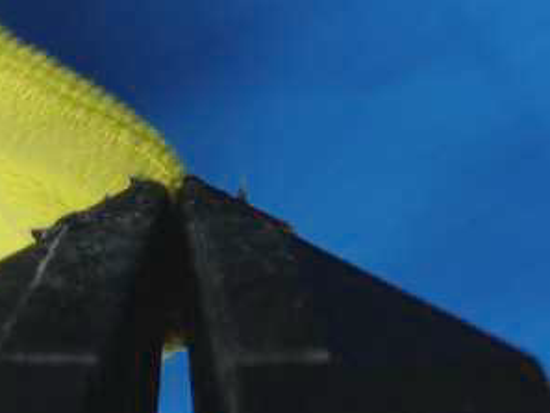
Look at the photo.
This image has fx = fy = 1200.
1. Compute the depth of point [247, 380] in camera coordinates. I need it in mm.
About 87 mm.
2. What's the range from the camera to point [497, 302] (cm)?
About 32 cm.
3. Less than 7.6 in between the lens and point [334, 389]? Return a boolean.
True
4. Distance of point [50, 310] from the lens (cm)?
About 10 cm.
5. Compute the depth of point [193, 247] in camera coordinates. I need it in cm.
About 12 cm.
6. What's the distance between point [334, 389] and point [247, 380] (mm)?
About 7 mm.
